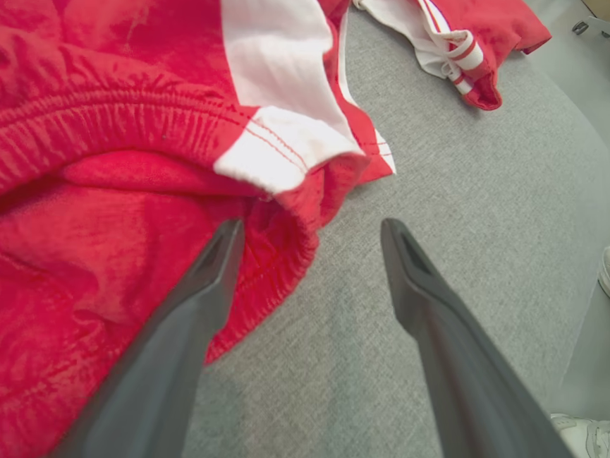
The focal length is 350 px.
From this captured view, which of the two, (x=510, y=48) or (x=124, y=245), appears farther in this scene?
(x=510, y=48)

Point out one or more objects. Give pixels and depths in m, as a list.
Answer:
- shorts (27,178): 0.084 m

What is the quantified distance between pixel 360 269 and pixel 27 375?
11.4 centimetres

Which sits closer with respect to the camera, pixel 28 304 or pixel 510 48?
pixel 28 304

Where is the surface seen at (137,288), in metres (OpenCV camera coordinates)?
(-0.048, 0.017, 0.098)

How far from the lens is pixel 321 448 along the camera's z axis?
0.374 feet

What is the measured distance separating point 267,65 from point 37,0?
67mm

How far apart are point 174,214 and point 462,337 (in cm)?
8.6

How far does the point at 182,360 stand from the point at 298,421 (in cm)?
6.2

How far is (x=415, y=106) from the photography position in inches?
8.27

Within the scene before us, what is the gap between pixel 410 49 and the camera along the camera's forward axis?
235 mm

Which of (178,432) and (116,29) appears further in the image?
(116,29)

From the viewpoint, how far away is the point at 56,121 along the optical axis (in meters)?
0.084

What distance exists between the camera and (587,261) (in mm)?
238

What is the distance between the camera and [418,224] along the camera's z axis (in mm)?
172

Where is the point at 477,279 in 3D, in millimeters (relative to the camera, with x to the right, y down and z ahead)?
(90, 26, 178)

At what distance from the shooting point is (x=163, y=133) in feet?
0.309

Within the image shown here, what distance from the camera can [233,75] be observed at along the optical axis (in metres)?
0.111
